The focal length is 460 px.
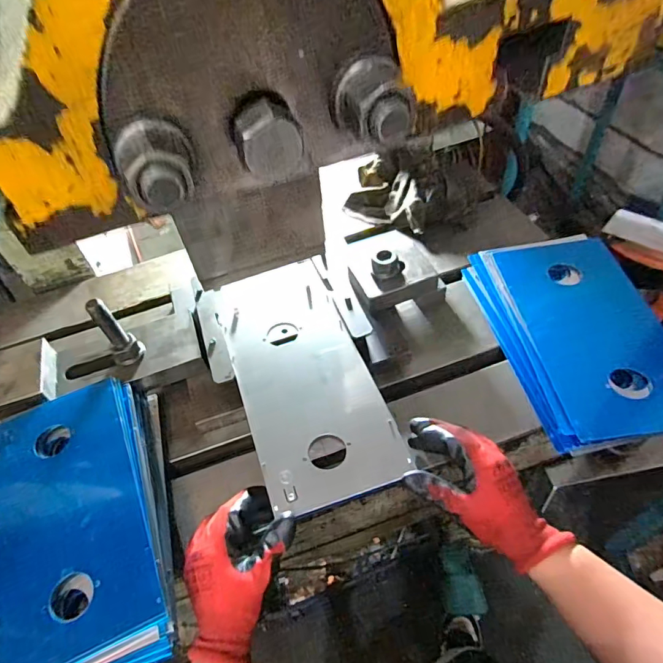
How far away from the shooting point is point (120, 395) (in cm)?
51.9

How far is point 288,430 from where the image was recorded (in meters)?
0.477

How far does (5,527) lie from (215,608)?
0.219 metres

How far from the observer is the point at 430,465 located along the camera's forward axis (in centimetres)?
50.6

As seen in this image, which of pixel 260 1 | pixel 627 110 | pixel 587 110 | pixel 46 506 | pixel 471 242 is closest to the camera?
pixel 260 1

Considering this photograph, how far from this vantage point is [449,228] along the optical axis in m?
0.748

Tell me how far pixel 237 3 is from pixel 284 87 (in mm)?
38

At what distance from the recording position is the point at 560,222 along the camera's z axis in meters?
2.318

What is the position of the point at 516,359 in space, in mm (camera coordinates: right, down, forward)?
(221, 38, 563)

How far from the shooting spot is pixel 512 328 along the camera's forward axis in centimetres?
58.2

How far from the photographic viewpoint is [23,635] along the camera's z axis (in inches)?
14.03

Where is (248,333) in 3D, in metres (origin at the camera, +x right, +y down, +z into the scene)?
(-0.107, 0.006, 0.574)

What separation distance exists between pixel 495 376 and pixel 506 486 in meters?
0.170

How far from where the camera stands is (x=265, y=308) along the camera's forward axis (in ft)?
1.975

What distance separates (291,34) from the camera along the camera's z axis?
218 millimetres

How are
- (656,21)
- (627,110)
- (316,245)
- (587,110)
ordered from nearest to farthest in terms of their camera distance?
(656,21) < (316,245) < (627,110) < (587,110)

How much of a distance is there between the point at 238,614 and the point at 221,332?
0.320 meters

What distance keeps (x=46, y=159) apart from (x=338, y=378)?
362 millimetres

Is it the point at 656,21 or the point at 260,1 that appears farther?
the point at 656,21

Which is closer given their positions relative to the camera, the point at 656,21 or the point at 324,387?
the point at 656,21

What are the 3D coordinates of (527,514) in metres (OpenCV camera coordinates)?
(0.180, 0.173, 0.422)

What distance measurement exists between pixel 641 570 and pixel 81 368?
1.288 meters

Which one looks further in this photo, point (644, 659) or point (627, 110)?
point (627, 110)
